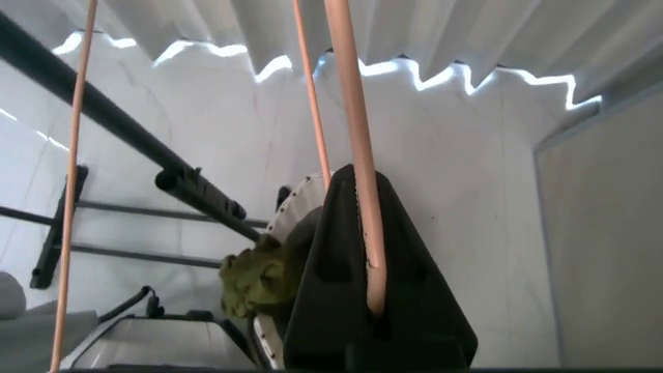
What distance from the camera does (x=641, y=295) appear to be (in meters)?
0.781

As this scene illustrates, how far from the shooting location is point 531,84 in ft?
4.164

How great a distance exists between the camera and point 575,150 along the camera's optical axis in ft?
3.368

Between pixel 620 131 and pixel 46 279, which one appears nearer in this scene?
pixel 620 131

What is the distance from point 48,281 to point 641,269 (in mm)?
1681

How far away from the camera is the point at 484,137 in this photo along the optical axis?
1.217 metres

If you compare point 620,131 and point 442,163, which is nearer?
point 620,131

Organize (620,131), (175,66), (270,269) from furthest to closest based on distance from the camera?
(175,66) > (620,131) > (270,269)

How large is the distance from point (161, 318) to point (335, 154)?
0.722 meters

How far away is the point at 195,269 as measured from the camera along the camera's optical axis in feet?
3.574

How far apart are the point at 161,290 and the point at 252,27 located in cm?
88.6

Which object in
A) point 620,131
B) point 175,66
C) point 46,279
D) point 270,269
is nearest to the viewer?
point 270,269

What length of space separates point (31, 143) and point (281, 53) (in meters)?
0.968

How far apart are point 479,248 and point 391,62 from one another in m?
0.742

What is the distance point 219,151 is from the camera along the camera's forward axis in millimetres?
1202

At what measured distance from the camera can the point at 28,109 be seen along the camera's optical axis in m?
1.248

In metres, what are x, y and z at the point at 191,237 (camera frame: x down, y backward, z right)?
(0.169, -1.117, -0.453)

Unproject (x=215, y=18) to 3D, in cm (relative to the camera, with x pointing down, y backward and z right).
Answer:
(-56.4, -111.7, -37.2)

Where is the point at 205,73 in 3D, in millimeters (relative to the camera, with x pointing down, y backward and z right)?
(-434, -1277, -464)

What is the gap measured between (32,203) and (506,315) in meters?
1.627

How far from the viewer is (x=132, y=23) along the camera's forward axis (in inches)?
44.35

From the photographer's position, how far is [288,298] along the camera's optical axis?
0.611m

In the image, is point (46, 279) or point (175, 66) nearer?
point (46, 279)
